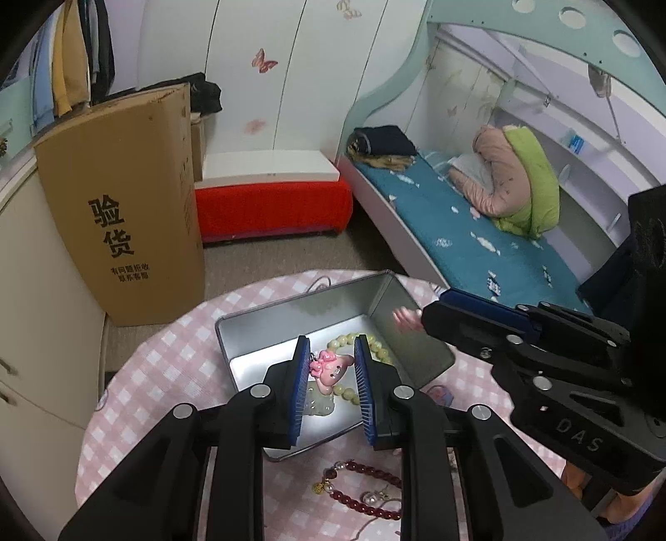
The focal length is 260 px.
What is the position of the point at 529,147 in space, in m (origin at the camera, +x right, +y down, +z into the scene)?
(1.088, -0.734, 0.989)

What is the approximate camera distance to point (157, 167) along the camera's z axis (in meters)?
0.480

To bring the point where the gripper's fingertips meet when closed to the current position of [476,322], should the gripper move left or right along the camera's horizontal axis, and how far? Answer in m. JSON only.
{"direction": "right", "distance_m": 0.064}

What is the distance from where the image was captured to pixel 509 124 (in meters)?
1.308

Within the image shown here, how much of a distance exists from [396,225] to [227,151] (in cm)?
95.5

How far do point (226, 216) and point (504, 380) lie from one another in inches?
46.71

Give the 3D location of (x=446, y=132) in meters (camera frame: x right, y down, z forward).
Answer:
(0.794, -1.035, 1.485)

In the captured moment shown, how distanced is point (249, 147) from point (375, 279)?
4.321 feet

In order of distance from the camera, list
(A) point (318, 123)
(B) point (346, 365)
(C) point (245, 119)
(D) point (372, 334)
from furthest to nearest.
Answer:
(A) point (318, 123) → (C) point (245, 119) → (D) point (372, 334) → (B) point (346, 365)

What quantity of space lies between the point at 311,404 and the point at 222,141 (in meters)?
1.363

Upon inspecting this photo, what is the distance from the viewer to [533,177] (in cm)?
98.5

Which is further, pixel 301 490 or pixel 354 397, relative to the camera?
pixel 354 397

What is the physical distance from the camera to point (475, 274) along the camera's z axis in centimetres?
83.5

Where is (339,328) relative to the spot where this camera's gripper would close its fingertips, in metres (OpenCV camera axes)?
(0.004, 0.012, 0.114)

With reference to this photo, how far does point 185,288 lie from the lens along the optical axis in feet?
2.703

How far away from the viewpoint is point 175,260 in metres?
0.719

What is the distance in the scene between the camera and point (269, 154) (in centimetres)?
121.1

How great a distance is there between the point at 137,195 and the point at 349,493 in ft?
2.451

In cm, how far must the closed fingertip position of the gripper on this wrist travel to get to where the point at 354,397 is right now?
9.2

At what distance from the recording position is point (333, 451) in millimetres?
168

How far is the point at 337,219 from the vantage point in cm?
135.8

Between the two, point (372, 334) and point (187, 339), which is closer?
point (187, 339)

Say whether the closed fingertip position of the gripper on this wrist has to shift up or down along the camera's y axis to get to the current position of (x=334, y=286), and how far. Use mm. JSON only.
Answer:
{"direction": "up", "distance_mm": 29}

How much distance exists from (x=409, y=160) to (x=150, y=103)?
1286mm

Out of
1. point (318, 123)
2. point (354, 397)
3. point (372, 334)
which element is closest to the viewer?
point (354, 397)

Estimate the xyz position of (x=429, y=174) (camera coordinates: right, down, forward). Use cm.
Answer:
(57.4, -63.4, 138.9)

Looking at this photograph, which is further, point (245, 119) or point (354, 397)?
point (245, 119)
